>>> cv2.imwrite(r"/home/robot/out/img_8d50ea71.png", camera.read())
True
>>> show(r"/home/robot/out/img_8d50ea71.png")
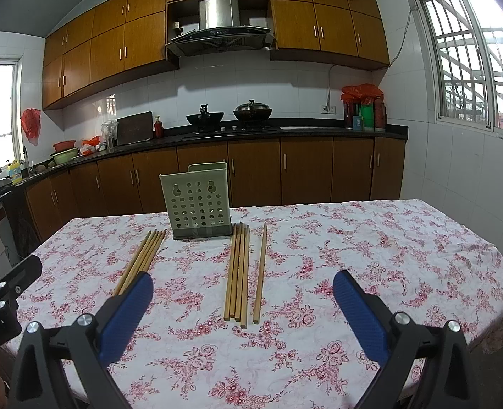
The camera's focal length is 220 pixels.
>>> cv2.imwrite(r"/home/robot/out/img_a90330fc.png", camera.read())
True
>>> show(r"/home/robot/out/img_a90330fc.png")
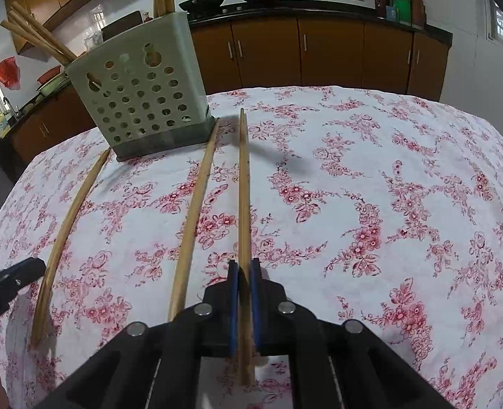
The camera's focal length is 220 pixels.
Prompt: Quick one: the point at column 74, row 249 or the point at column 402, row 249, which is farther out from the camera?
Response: the point at column 74, row 249

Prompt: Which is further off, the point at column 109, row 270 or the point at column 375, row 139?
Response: the point at column 375, row 139

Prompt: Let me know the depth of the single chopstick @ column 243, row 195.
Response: 171 mm

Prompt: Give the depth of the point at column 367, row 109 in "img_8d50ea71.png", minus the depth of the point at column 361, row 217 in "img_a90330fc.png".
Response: 1601 mm

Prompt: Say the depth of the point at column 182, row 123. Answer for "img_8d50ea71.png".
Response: 1971 mm

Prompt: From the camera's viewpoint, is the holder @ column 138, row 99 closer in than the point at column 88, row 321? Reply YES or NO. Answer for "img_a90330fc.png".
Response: NO

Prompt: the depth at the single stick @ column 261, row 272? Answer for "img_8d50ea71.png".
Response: 337 mm

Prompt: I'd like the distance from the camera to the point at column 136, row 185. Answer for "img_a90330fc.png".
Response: 200 mm

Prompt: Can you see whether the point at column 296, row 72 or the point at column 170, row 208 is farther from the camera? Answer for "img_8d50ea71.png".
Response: the point at column 296, row 72

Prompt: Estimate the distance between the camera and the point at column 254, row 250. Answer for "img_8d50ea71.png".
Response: 401 mm

